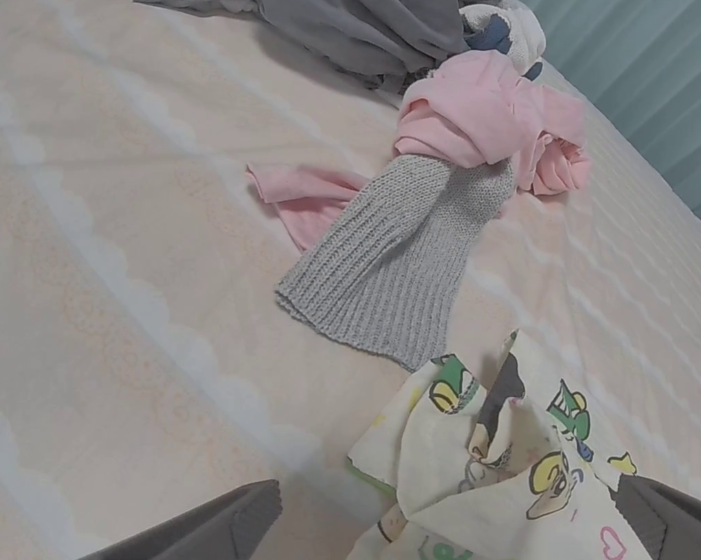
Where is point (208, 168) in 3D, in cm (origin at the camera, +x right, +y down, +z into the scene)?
(-8.0, -6.1, 19.6)

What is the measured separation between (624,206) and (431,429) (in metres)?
0.539

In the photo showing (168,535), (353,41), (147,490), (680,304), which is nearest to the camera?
(168,535)

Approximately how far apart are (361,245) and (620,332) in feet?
0.841

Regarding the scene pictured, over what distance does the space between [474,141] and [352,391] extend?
5.60 inches

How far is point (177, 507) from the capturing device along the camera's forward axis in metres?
0.109

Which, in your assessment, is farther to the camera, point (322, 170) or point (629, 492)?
point (322, 170)

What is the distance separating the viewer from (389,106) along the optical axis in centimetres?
30.8

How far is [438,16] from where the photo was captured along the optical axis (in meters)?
0.241

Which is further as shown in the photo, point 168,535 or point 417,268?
point 417,268

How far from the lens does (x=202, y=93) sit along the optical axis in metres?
0.228

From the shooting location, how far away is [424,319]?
0.611 feet

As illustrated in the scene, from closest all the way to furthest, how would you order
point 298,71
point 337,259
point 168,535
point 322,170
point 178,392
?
point 168,535 < point 178,392 < point 337,259 < point 322,170 < point 298,71

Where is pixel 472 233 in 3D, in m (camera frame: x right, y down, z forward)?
(0.079, -0.032, 0.227)

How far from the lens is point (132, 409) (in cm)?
12.2

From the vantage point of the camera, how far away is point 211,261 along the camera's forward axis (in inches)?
6.56

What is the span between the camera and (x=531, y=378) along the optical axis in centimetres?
14.9

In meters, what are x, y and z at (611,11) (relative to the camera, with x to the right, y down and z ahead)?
(0.810, -0.964, 0.840)

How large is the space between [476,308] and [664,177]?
4.783 ft

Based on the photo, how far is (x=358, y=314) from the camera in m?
0.173

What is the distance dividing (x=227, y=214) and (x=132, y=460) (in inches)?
4.69

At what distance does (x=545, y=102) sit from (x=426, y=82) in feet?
0.416
